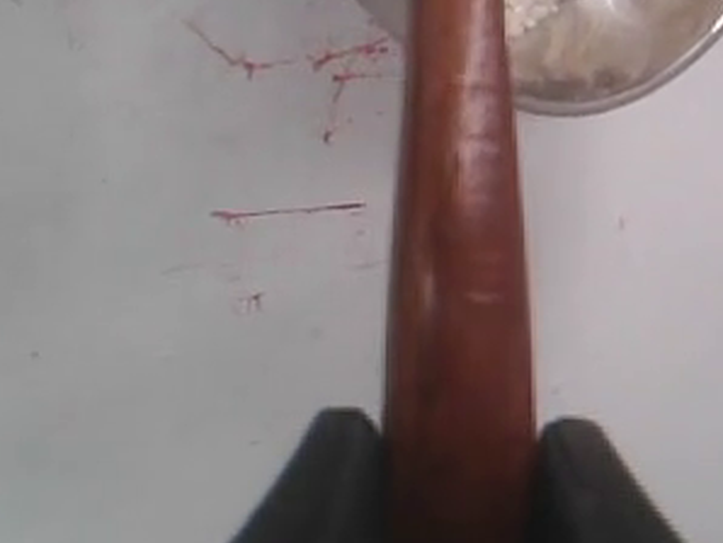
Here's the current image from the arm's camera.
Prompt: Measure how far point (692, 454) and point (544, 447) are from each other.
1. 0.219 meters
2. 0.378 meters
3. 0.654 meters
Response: 2

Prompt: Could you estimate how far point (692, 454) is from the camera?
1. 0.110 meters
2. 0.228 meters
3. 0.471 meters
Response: 3

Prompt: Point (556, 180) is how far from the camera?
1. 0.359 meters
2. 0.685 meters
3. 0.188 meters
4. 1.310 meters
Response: 1

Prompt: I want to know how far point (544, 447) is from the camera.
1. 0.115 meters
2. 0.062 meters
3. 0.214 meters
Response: 1

